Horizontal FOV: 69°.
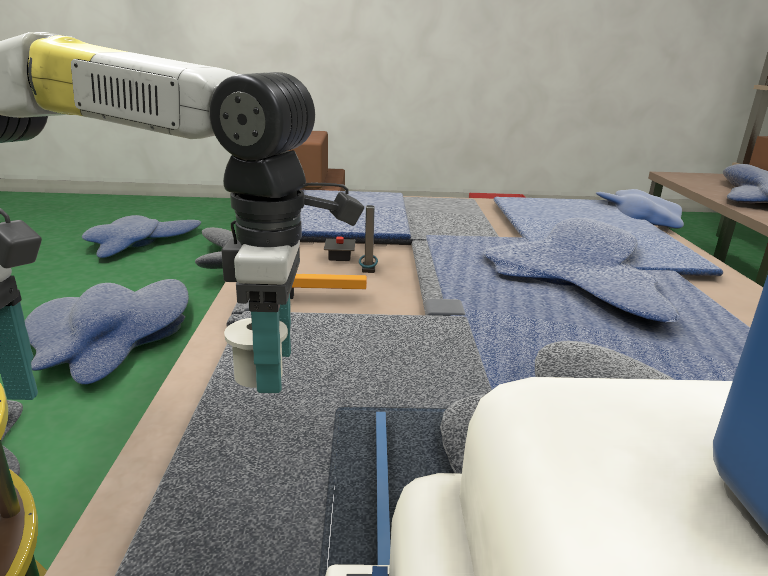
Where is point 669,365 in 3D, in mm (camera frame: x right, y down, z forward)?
(607, 165, 1198)

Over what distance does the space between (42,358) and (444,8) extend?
413.6 centimetres

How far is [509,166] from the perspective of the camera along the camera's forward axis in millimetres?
5392

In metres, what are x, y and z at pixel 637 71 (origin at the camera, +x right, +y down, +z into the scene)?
(2.282, -1.949, 5.074)

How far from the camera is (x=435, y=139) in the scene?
5.279 meters

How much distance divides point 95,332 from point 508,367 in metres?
2.146

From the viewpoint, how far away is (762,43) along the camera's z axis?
500.1 centimetres

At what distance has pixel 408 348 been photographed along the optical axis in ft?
3.992

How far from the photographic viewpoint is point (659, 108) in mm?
5206

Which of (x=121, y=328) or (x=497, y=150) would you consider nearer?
(x=121, y=328)

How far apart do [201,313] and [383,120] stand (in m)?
2.846

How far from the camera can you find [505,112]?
5.194 m

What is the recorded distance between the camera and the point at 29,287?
11.103 ft

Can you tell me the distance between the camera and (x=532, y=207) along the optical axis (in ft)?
7.654

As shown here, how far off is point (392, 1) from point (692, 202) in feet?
11.329

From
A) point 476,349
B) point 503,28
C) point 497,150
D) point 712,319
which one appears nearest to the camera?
point 476,349

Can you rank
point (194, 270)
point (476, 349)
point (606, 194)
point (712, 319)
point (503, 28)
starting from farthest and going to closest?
point (503, 28), point (194, 270), point (606, 194), point (712, 319), point (476, 349)

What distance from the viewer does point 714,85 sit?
513.4 cm

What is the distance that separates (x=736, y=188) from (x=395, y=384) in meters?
3.225

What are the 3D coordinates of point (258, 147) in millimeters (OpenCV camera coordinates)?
(-109, -122, 488)

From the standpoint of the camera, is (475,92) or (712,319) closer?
(712,319)

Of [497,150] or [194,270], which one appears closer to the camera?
[194,270]

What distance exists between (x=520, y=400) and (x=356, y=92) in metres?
5.137
